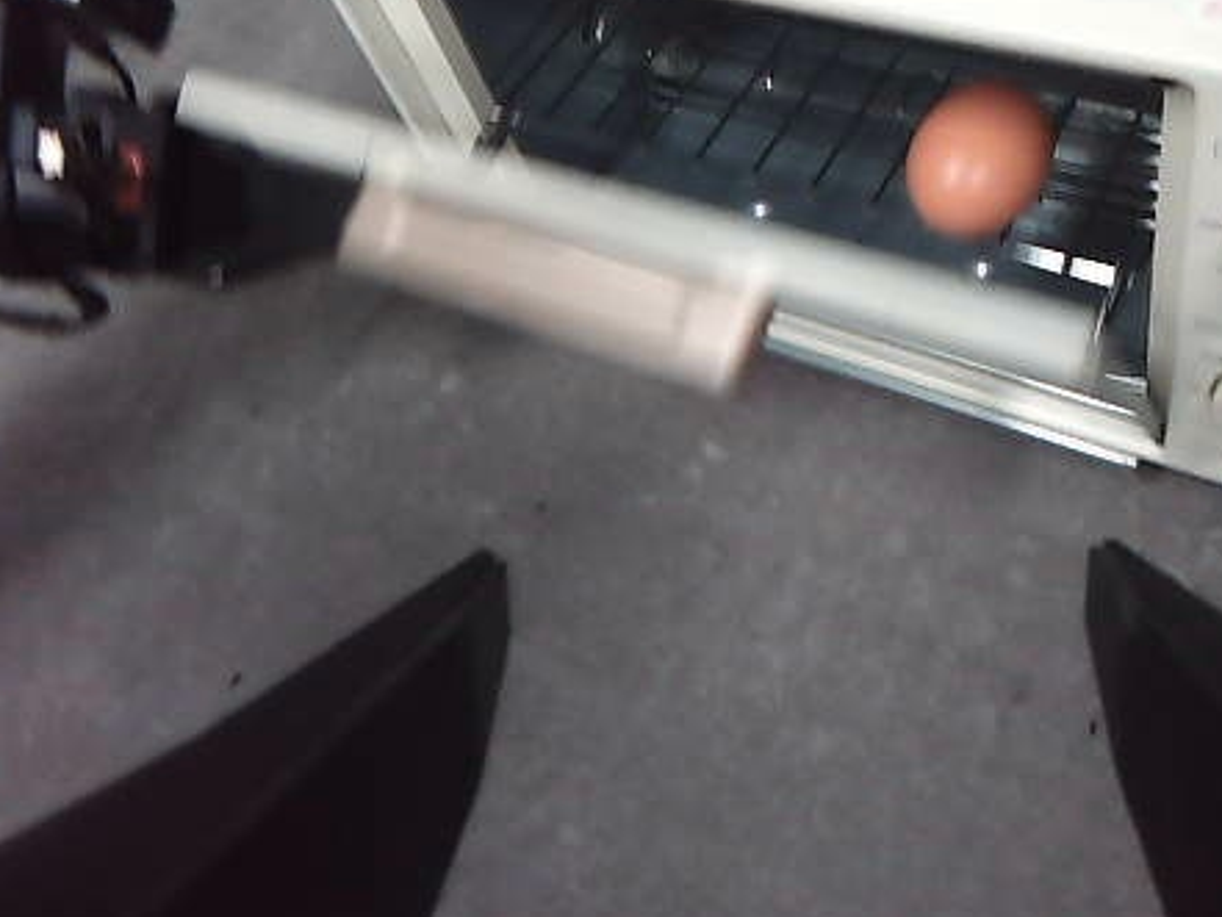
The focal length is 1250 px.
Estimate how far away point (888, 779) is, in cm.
39.1
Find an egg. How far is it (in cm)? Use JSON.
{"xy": [979, 150], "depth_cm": 38.1}
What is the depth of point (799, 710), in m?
0.41
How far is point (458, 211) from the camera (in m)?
0.36
